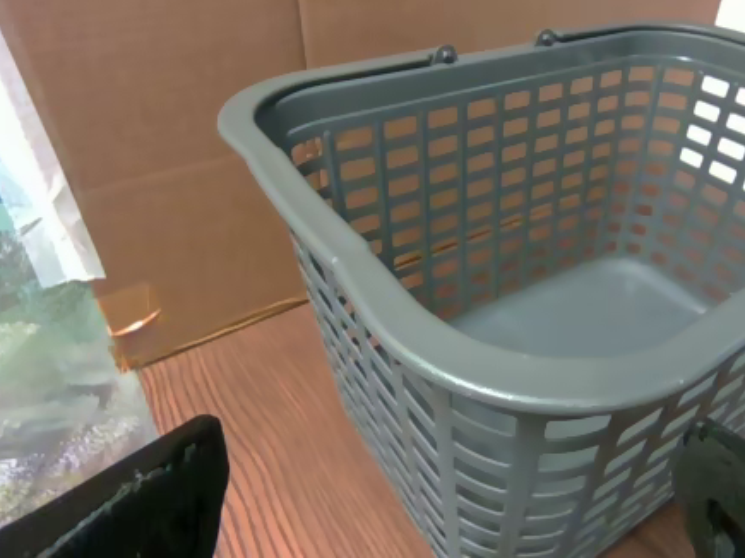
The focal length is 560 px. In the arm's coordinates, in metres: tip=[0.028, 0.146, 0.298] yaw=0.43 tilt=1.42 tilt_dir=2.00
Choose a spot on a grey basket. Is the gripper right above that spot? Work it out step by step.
Grey basket: pixel (254, 113)
Where the gripper would land: (437, 545)
Error right in the image ≈ -0.104 m
Error up in the image ≈ 0.231 m
Image right, in the arm's axes = (cos(yaw), sin(yaw)) = (cos(0.43), sin(0.43)) = (0.909, 0.417)
Image up, in the arm's axes = (-sin(yaw), cos(yaw)) = (-0.417, 0.909)
Move = error right × image right + error up × image up = -0.104 × (0.909, 0.417) + 0.231 × (-0.417, 0.909) = (-0.191, 0.167) m
Goal = tip + move = (0.028, 0.146) + (-0.191, 0.167) = (-0.163, 0.313) m
Distance to move = √((-0.191)² + 0.167²) = 0.254 m
Lined up (within 0.02 m)? 0.254 ≥ 0.02, so no
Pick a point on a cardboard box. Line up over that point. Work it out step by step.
Cardboard box: pixel (153, 81)
Where the gripper would land: (437, 545)
Error right in the image ≈ -0.214 m
Error up in the image ≈ 0.342 m
Image right, in the arm's axes = (cos(yaw), sin(yaw)) = (cos(0.43), sin(0.43)) = (0.909, 0.417)
Image up, in the arm's axes = (-sin(yaw), cos(yaw)) = (-0.417, 0.909)
Move = error right × image right + error up × image up = -0.214 × (0.909, 0.417) + 0.342 × (-0.417, 0.909) = (-0.337, 0.222) m
Goal = tip + move = (0.028, 0.146) + (-0.337, 0.222) = (-0.309, 0.368) m
Distance to move = √((-0.337)² + 0.222²) = 0.404 m
Lined up to begin with (within 0.02 m)? 0.404 ≥ 0.02, so no
